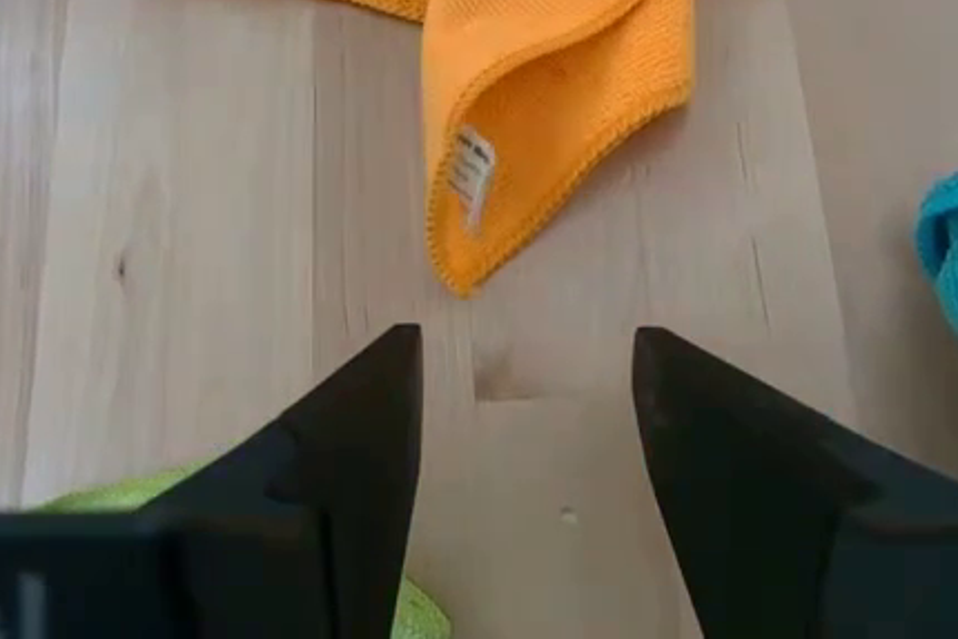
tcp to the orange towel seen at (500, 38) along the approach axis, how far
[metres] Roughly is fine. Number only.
0.10
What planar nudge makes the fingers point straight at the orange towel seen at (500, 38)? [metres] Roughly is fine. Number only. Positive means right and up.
(-0.01, 0.04)
